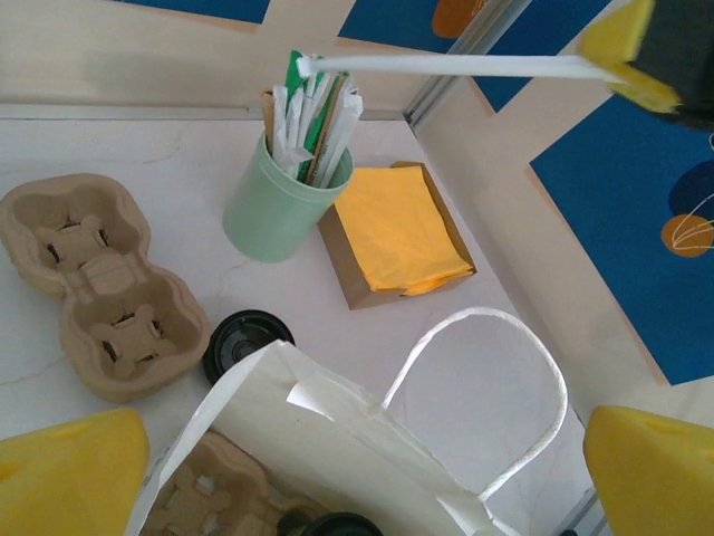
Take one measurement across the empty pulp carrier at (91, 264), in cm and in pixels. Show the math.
True size ≈ 21.5 cm
Edge pixels: (38, 180), (167, 384)
Size in the image = √((167 - 38)² + (384 - 180)²) = 241 px
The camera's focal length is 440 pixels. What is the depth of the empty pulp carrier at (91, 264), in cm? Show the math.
Distance from the camera = focal length × true size / size in the image = 440 × 21.5 / 241 = 39.3 cm
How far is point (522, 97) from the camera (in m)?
0.75
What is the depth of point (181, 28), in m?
0.53
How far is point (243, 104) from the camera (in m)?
0.69
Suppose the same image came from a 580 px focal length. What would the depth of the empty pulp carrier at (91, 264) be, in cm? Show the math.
Distance from the camera = focal length × true size / size in the image = 580 × 21.5 / 241 = 51.7 cm
